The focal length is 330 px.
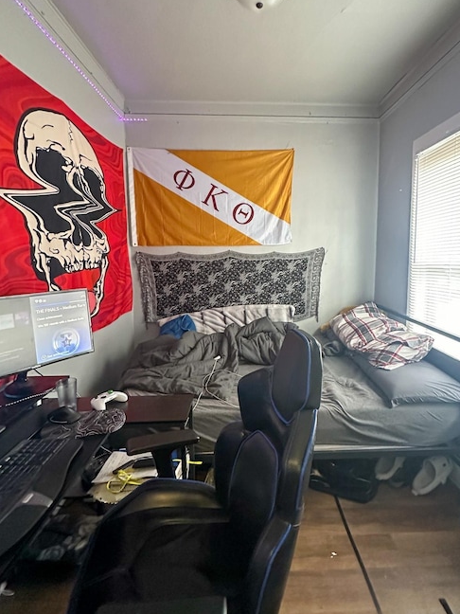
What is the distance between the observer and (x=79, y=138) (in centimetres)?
215

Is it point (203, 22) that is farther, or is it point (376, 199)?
point (376, 199)

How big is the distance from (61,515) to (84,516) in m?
0.12

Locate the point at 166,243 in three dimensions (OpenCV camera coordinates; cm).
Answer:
(-58, -60, 310)

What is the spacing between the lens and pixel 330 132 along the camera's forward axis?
2.92m

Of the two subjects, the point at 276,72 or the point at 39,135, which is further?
the point at 276,72

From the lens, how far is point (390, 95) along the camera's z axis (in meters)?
2.58

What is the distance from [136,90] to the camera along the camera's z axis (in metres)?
2.72

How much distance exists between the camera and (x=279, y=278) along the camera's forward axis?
3.10 meters

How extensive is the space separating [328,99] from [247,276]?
5.63 ft

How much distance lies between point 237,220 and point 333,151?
1111mm

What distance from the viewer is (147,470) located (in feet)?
5.69

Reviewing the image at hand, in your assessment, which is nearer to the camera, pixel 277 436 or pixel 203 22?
pixel 277 436

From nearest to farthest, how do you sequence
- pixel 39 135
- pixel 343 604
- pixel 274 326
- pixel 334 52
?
pixel 343 604 < pixel 39 135 < pixel 334 52 < pixel 274 326

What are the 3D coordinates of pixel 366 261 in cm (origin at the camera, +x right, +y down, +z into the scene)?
(133, -44, 310)

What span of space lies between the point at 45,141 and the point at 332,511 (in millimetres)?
2519

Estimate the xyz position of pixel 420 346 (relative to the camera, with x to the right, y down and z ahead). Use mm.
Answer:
(1264, 253, 2122)

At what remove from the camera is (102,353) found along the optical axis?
2.57 meters

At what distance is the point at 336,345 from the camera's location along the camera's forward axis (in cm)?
272

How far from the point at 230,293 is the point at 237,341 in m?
0.62

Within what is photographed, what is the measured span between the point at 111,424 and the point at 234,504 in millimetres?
573

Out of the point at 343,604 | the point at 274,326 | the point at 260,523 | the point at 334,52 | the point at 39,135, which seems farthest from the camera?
the point at 274,326

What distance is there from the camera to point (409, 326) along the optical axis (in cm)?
252
